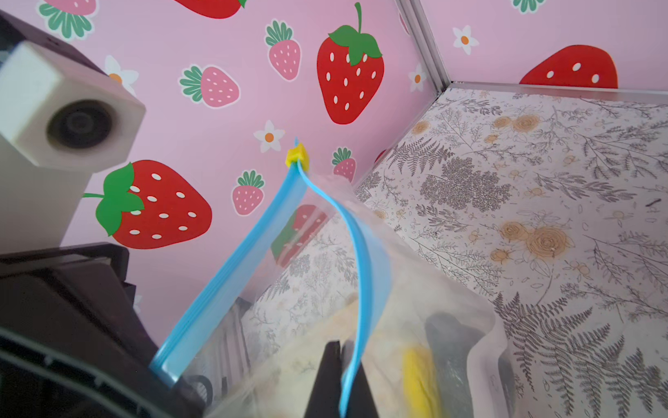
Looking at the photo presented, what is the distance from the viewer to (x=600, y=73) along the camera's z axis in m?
0.416

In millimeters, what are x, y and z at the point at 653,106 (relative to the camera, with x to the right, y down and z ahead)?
(430, -130, 352)

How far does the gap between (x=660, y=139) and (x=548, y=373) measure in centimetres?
30.6

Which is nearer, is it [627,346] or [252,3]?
[627,346]

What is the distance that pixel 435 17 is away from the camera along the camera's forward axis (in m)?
0.583

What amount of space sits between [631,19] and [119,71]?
0.746 m

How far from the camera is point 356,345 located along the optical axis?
85 mm

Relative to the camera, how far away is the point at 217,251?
629mm

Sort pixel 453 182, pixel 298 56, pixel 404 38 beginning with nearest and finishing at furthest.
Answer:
pixel 453 182
pixel 298 56
pixel 404 38

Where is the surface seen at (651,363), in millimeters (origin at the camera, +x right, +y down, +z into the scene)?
(284, 128, 240)

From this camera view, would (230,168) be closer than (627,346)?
No

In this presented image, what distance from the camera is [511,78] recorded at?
0.544m

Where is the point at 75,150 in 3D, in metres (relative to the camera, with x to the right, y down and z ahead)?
(-0.095, -0.020, 0.103)

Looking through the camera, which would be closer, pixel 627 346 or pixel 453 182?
pixel 627 346

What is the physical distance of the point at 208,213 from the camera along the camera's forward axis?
1.931 ft

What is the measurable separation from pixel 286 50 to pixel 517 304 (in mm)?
552

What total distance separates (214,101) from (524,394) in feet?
1.988

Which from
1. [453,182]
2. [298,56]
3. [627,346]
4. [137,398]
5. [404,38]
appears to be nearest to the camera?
[137,398]

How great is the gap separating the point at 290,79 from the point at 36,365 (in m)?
0.558

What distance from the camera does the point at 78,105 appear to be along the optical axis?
97 mm

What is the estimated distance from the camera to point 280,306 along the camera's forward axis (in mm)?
562

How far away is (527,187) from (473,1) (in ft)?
1.137

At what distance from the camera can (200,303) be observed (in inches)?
3.98
